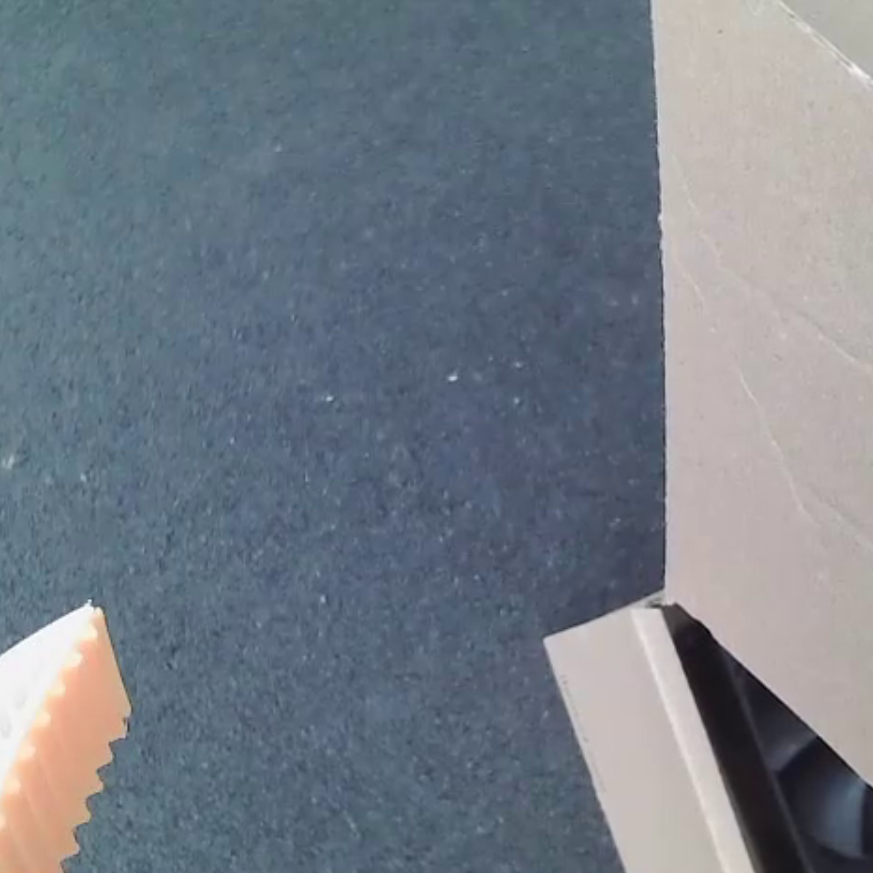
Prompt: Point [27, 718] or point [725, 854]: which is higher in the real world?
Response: Point [27, 718]

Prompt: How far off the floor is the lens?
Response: 272 mm

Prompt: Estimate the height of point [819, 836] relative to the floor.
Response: 19 mm

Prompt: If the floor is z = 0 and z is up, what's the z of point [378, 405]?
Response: 0 mm

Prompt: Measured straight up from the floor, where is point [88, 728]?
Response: 147 mm

